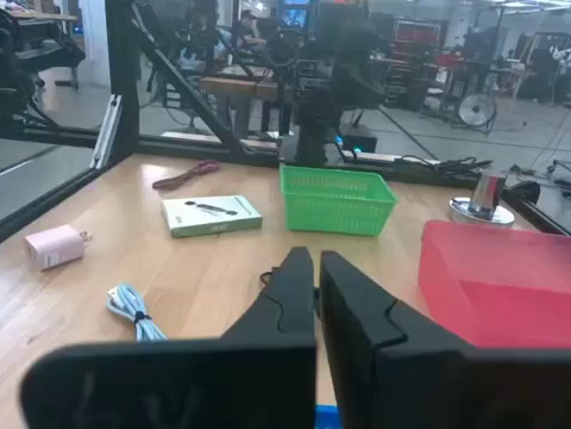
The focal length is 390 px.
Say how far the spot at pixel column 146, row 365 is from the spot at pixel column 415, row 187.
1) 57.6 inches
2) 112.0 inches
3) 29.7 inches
3
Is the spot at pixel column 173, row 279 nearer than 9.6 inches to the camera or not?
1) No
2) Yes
1
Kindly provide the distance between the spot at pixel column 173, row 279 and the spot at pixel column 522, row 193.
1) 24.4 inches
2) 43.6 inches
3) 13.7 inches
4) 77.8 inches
1
